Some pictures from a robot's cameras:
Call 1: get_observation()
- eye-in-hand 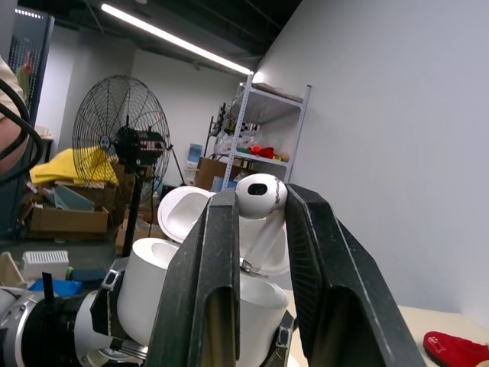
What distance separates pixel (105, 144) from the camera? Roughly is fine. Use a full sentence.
The camera is separated from pixel (105, 144) by 116 centimetres.
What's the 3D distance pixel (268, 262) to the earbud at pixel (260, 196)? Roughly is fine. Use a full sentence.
The distance separating pixel (268, 262) and the earbud at pixel (260, 196) is roughly 4 centimetres.
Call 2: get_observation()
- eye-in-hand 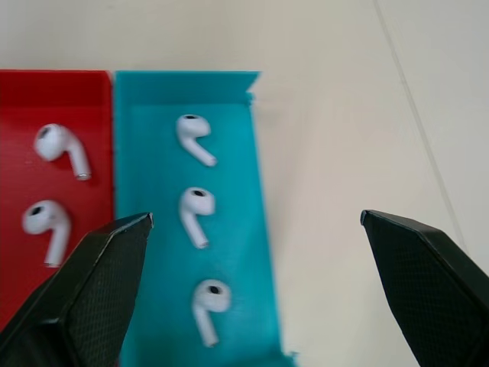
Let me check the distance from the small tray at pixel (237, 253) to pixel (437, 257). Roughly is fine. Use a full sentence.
The Euclidean distance from the small tray at pixel (237, 253) to pixel (437, 257) measures 13 centimetres.
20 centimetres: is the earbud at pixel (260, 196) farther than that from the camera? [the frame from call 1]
No.
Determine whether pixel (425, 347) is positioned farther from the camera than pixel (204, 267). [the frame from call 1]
Yes.
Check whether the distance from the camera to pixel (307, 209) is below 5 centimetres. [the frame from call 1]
No.
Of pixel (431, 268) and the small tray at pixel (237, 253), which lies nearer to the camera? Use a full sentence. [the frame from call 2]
Weighing pixel (431, 268) against the small tray at pixel (237, 253) for camera distance, the nearer is pixel (431, 268).
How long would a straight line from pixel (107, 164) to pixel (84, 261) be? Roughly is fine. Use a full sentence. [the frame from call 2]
A straight line from pixel (107, 164) to pixel (84, 261) would be 11 centimetres long.
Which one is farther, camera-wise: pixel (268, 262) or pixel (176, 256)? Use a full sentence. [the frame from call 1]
As for pixel (268, 262) and pixel (176, 256), the farther away is pixel (268, 262).
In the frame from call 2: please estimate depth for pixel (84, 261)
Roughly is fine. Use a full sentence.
In camera coordinates, pixel (84, 261) has a depth of 7 centimetres.
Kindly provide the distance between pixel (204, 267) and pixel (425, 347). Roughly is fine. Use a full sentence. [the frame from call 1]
The distance of pixel (204, 267) from pixel (425, 347) is about 72 centimetres.
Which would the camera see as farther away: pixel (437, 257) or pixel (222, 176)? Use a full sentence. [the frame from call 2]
From the camera's viewpoint, the farther of pixel (437, 257) and pixel (222, 176) is pixel (222, 176).
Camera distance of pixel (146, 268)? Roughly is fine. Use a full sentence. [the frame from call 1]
The z-distance from the camera to pixel (146, 268) is 13 centimetres.
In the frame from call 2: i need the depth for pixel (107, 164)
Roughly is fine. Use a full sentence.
Along the camera's viewing axis, pixel (107, 164) is 17 centimetres out.
